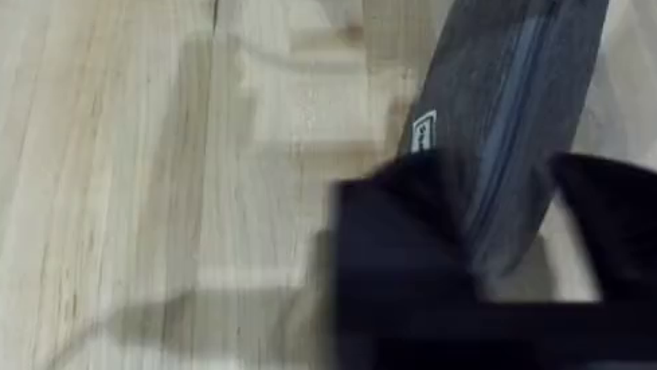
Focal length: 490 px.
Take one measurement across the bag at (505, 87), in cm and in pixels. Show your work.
Actual size ≈ 6.8 cm
Edge pixels: (433, 60), (579, 115)
Size in the image = √((579 - 433)² + (115 - 60)²) = 156 px
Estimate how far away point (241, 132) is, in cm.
27.3
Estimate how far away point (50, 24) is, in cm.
28.2
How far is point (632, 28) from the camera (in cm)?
33.9
